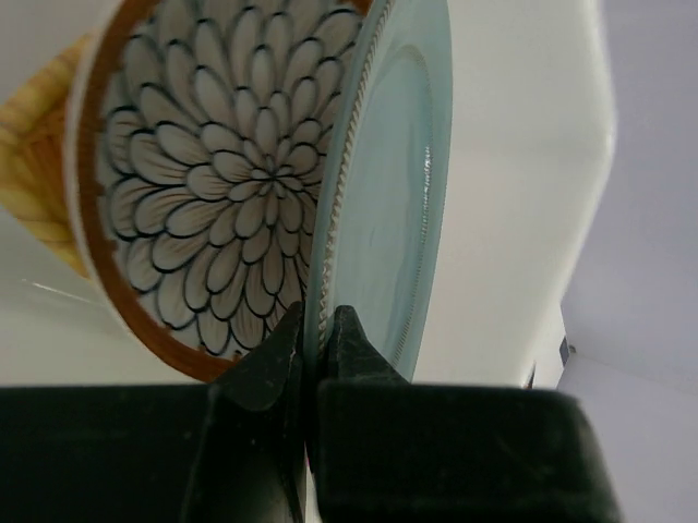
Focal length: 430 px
Would the spot at 168,113 be farther from the viewpoint than the spot at 327,255?
yes
The spot at 657,374 — depth?
I'd estimate 34.3 inches.
Give me the direct distance from the spot at 116,26 to the spot at 333,348.
It's about 4.7 inches.
Depth estimate for the spot at 202,262, please.
Around 7.7 inches.
Which one is farther, camera-wise: the spot at 573,55 or the spot at 333,348?
The spot at 573,55 sits farther back.
what depth is the spot at 116,26 at
5.2 inches or so.
